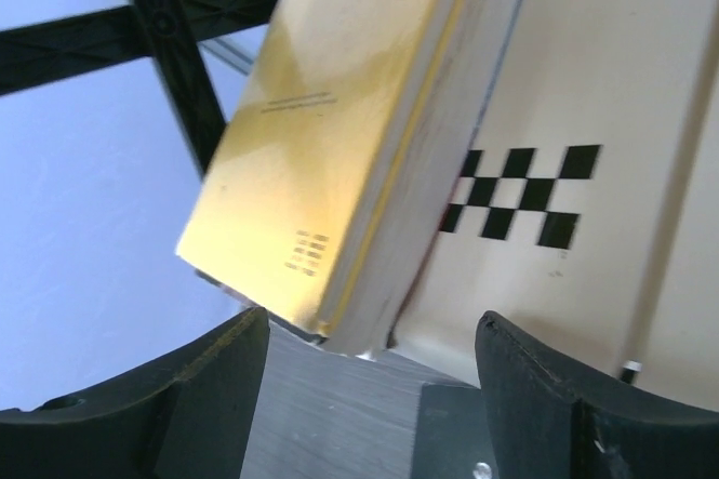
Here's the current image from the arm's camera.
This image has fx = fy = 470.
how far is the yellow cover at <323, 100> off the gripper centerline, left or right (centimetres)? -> 2.1 cm to the left.
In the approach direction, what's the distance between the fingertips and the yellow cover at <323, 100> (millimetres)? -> 101 mm.
